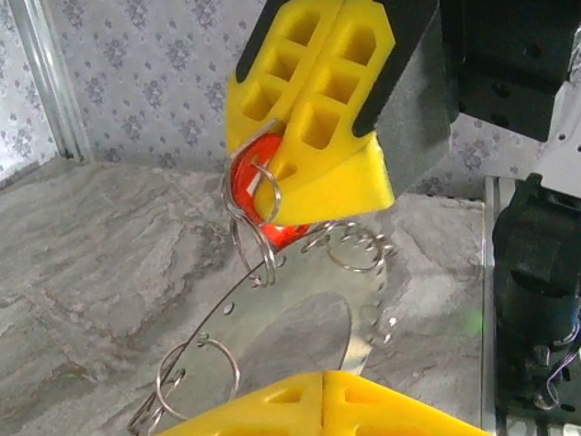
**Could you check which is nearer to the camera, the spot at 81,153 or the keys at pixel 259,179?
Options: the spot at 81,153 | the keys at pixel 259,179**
the keys at pixel 259,179

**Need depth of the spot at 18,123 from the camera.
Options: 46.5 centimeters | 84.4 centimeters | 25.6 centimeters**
84.4 centimeters

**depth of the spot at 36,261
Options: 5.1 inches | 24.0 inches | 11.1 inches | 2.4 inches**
24.0 inches

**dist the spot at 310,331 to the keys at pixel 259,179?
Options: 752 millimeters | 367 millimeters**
367 millimeters

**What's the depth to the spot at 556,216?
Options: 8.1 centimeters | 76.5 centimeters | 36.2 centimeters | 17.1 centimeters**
36.2 centimeters

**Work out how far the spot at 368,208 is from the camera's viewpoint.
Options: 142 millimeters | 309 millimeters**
142 millimeters

